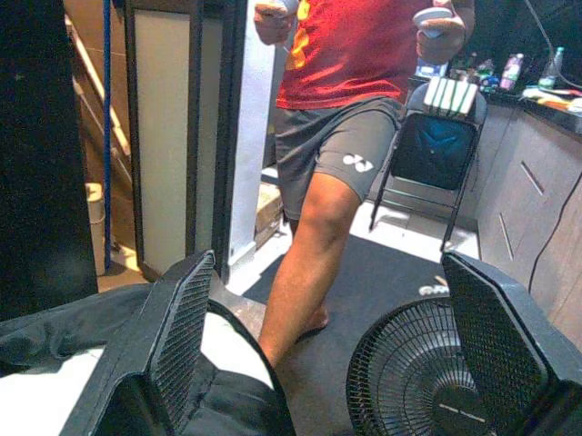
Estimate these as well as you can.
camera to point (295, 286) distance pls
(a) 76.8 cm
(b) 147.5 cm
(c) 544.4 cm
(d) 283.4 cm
(a) 76.8 cm
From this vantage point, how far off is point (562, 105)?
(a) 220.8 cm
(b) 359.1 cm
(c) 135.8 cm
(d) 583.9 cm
(c) 135.8 cm
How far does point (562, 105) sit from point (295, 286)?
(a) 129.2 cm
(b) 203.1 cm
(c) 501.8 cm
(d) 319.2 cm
(a) 129.2 cm
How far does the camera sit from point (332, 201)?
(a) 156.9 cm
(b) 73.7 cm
(b) 73.7 cm
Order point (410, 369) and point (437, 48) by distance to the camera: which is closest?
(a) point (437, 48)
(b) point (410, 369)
(b) point (410, 369)
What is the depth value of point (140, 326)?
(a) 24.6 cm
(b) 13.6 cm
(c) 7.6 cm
(c) 7.6 cm
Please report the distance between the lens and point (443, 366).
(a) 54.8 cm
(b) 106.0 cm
(a) 54.8 cm
